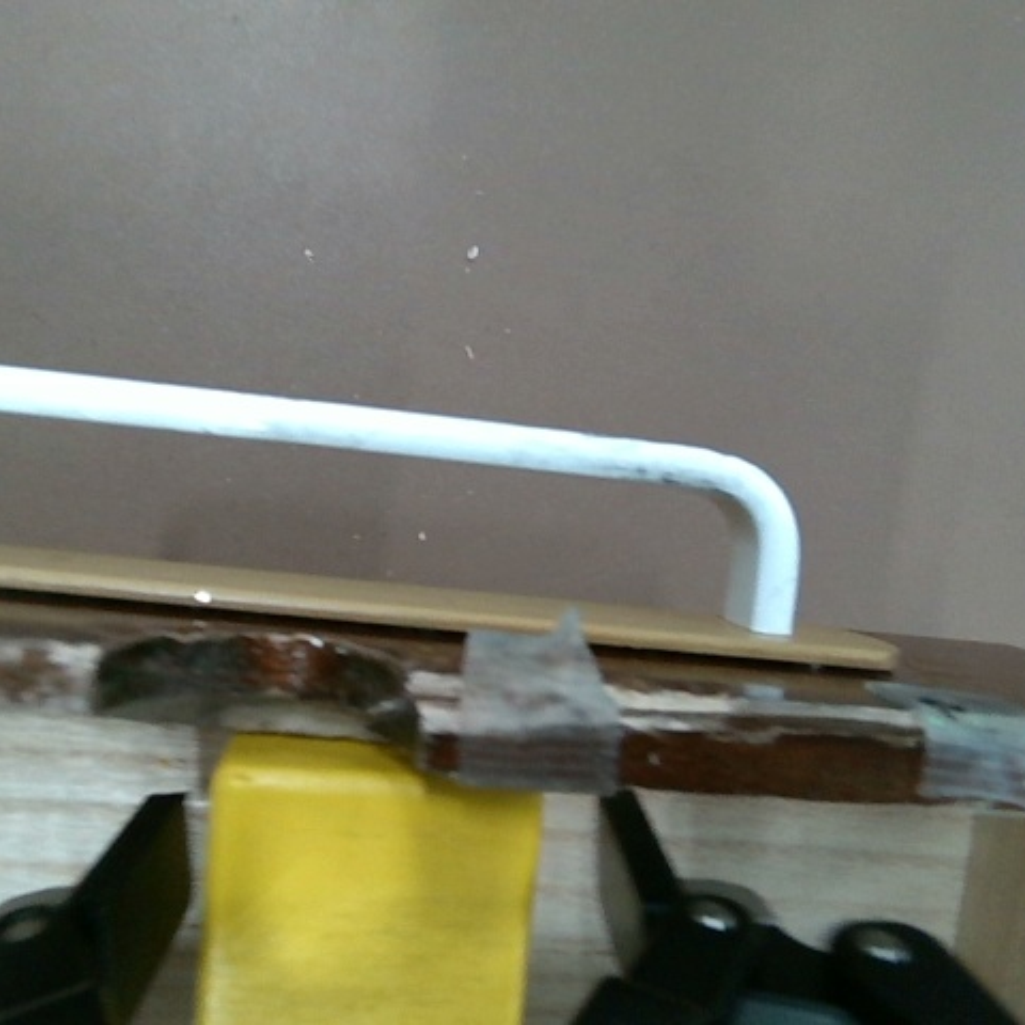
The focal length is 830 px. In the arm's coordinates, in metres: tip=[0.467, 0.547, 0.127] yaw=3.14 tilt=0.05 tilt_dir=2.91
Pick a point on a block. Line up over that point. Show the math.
Block: at (368, 876)
Going straight down, the gripper lands at: (392, 816)
Gap right in the image ~ -0.003 m
Gap up in the image ~ 0.012 m, ignoring height (the point only appears below the landing spot because of the viewpoint)
Image right, in the arm's axes = (cos(yaw), sin(yaw)) = (cos(3.14), sin(3.14)) = (-1.000, 0.002)
Image up, in the arm's axes = (-sin(yaw), cos(yaw)) = (-0.002, -1.000)
Move = gap right * image right + gap up * image up = -0.003 * (-1.000, 0.002) + 0.012 * (-0.002, -1.000) = (0.003, -0.012) m
Target = tip + move = (0.467, 0.547) + (0.003, -0.012) = (0.470, 0.535) m
Distance to move = sqrt(0.003**2 + (-0.012)**2) = 0.012 m
Lined up already (within 0.02 m)? 0.012 < 0.02, so yes
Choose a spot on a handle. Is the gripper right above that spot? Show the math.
Handle: at (293, 428)
Going straight down, the gripper lands at: (392, 816)
Gap right in the image ~ -0.014 m
Gap up in the image ~ 0.077 m
Image right, in the arm's axes = (cos(yaw), sin(yaw)) = (cos(3.14), sin(3.14)) = (-1.000, 0.002)
Image up, in the arm's axes = (-sin(yaw), cos(yaw)) = (-0.002, -1.000)
Move = gap right * image right + gap up * image up = -0.014 * (-1.000, 0.002) + 0.077 * (-0.002, -1.000) = (0.014, -0.077) m
Target = tip + move = (0.467, 0.547) + (0.014, -0.077) = (0.481, 0.470) m
Distance to move = sqrt(0.014**2 + (-0.077)**2) = 0.078 m
Lined up (within 0.02 m)? 0.078 >= 0.02, so no
